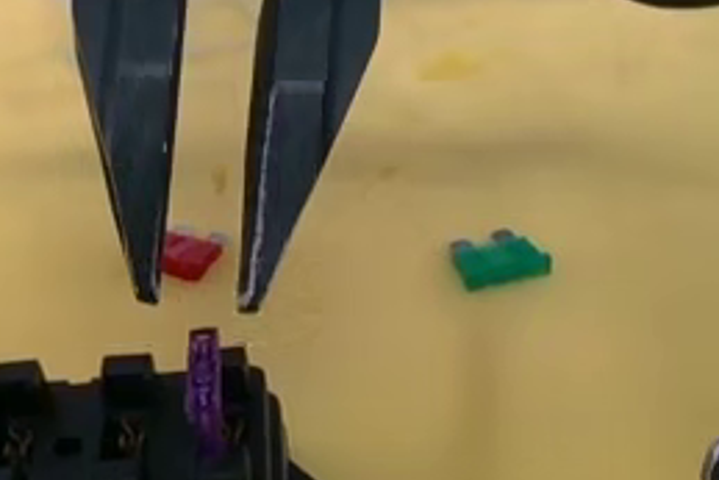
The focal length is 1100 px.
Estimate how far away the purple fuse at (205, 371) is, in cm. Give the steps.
Actual span ≈ 1.8 cm
Edge pixels: (205, 328), (205, 450)
Apparent span = 450 - 328 = 122 px
Depth = focal length × actual span / apparent span = 1100 × 1.8 / 122 = 16.2 cm
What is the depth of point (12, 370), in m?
0.170
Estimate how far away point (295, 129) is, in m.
0.160
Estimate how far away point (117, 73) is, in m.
0.157
